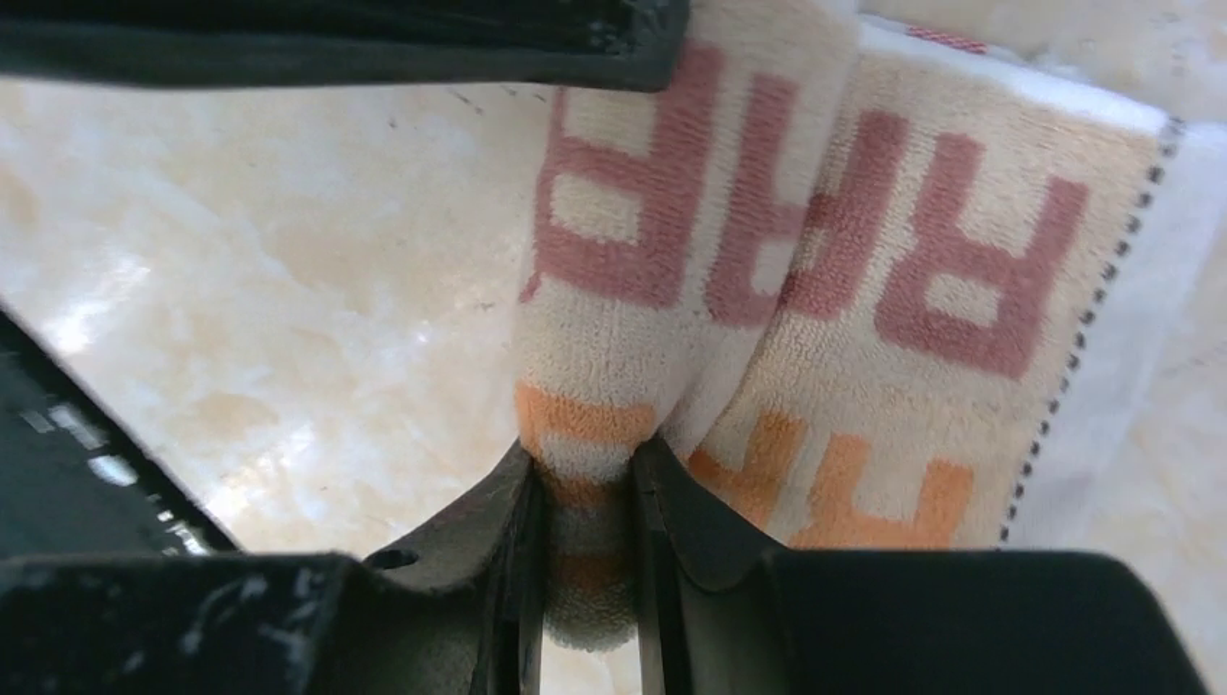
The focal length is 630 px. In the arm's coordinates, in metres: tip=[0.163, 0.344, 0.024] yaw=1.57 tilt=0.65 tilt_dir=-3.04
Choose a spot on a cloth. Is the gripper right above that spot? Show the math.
Cloth: at (841, 223)
Going straight down, the gripper lands at: (597, 437)
Error right in the image: about 0.050 m
Error up in the image: about 0.051 m
Image right, in the arm's axes = (cos(yaw), sin(yaw)) = (cos(1.57), sin(1.57)) = (0.001, 1.000)
Image up, in the arm's axes = (-sin(yaw), cos(yaw)) = (-1.000, 0.001)
Move = error right * image right + error up * image up = 0.050 * (0.001, 1.000) + 0.051 * (-1.000, 0.001) = (-0.051, 0.050) m
Goal = tip + move = (0.163, 0.344) + (-0.051, 0.050) = (0.112, 0.394) m
Length of the move = sqrt((-0.051)^2 + 0.050^2) = 0.071 m
Lined up (within 0.02 m)? 0.071 >= 0.02, so no
